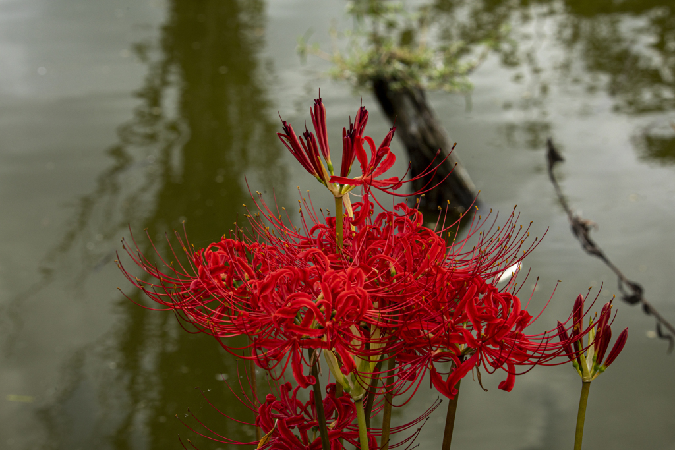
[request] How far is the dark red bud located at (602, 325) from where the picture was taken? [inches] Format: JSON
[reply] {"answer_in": 26.8}
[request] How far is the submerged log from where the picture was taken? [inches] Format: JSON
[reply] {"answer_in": 71.5}
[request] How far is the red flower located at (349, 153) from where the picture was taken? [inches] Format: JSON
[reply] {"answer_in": 26.1}
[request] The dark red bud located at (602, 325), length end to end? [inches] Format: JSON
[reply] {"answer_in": 1.9}
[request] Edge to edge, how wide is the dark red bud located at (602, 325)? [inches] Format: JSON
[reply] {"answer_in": 0.3}
